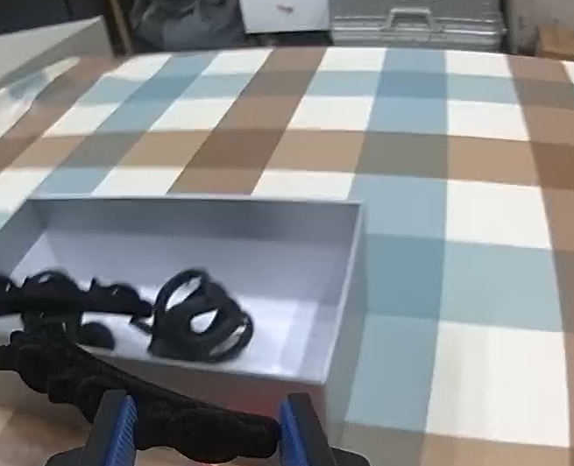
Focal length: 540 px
From the lens, the spot at <385, 76> is about 49 cm away.
From the lens, the spot at <297, 156> is about 39 cm away.
The spot at <160, 99> and the spot at <568, 265> differ in depth, and the closer of them is the spot at <568, 265>.
Of the spot at <187, 180> and the spot at <505, 285>, the lower depth value goes to the spot at <505, 285>.
Going straight from the spot at <155, 463> to the spot at <297, 156> covers 25 cm.
